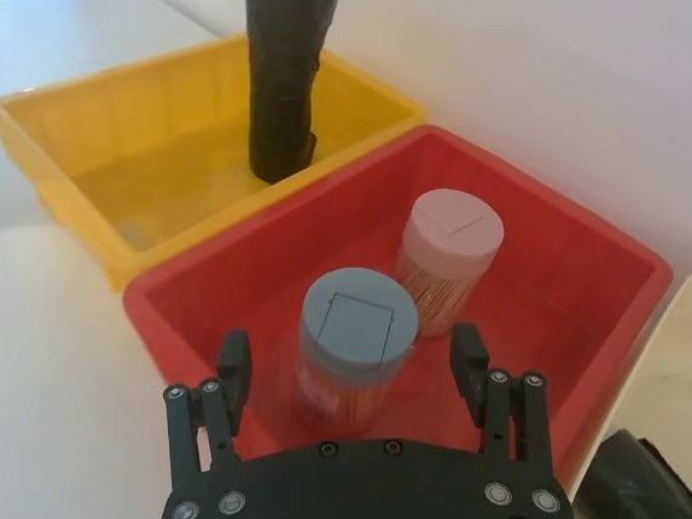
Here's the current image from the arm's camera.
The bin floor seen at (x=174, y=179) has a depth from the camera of 0.360m.
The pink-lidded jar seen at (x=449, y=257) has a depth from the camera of 0.236m.
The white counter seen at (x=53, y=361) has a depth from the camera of 0.254m.
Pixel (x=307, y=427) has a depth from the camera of 0.248m.
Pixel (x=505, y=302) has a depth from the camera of 0.320m.
